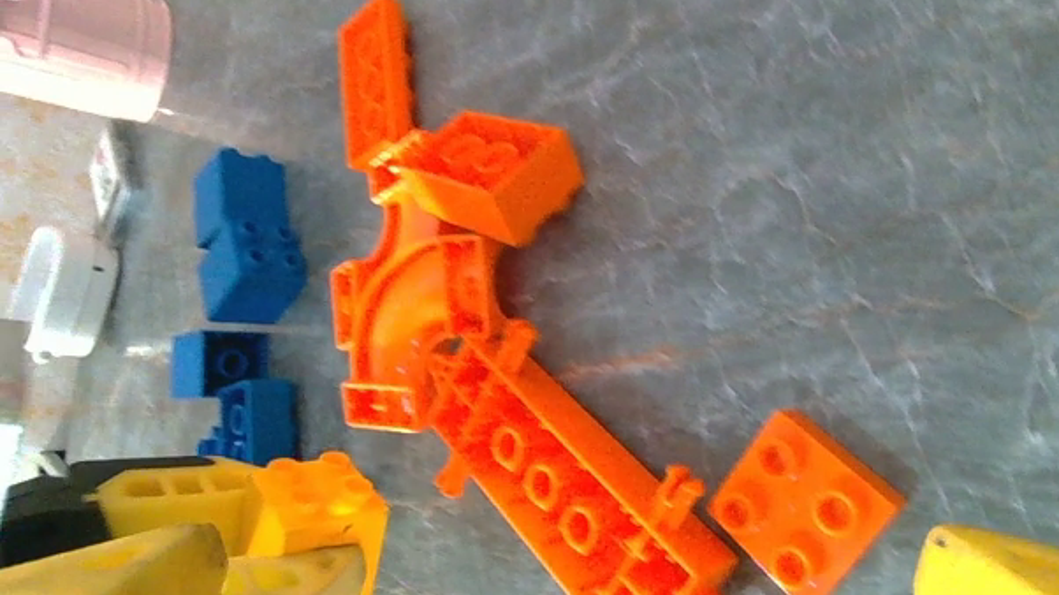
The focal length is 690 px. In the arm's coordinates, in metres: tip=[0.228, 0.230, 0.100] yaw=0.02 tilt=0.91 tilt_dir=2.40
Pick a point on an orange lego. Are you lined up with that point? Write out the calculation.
Orange lego: pixel (799, 504)
Where the gripper would land if lowered vertically: (809, 496)
Error right in the image ≈ -0.002 m
Error up in the image ≈ -0.002 m
Image right, in the arm's axes = (cos(yaw), sin(yaw)) = (cos(0.02), sin(0.02)) = (1.000, 0.020)
Image up, in the arm's axes = (-sin(yaw), cos(yaw)) = (-0.020, 1.000)
Move = error right × image right + error up × image up = -0.002 × (1.000, 0.020) + (-0.002) × (-0.020, 1.000) = (-0.002, -0.002) m
Target = tip + move = (0.228, 0.230) + (-0.002, -0.002) = (0.226, 0.228) m
Distance to move = √((-0.002)² + (-0.002)²) = 0.003 m
Lined up (within 0.02 m)? 0.003 < 0.02, so yes
